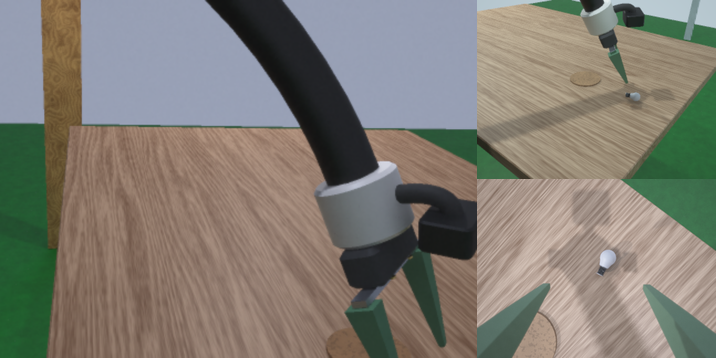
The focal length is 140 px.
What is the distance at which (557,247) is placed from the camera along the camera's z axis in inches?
7.94

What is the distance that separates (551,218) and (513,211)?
0.067 m

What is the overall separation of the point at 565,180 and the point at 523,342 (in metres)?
0.248

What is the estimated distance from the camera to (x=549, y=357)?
0.603 feet

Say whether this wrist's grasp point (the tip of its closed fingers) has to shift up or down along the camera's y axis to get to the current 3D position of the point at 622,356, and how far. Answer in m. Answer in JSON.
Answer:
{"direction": "down", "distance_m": 0.100}

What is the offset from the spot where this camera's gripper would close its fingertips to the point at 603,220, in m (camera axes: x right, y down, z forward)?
(0.010, -0.084, 0.081)

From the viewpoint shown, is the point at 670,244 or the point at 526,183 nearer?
the point at 670,244

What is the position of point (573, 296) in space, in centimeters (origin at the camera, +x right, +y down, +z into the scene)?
(-3.2, 4.0, 19.1)

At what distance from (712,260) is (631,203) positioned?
0.131m

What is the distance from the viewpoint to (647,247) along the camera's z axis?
184 mm

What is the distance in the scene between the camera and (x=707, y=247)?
0.174 m

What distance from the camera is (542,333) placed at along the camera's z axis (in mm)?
188

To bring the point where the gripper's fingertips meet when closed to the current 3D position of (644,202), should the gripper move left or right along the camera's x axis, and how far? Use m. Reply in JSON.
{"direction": "right", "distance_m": 0.068}

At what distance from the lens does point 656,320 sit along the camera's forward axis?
174 millimetres

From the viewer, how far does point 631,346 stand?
0.175 metres

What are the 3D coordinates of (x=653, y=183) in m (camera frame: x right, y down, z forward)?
(0.451, -0.674, 1.074)

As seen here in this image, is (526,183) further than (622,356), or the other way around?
(526,183)

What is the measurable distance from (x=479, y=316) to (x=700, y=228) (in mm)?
1287

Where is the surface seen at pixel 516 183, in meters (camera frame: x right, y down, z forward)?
(-0.130, -0.139, 0.221)

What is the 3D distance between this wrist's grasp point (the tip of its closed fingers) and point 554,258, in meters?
0.110

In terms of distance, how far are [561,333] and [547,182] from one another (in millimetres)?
231

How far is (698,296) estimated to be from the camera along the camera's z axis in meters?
0.170

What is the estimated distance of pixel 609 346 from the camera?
17.9cm

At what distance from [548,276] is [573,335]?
0.296 ft
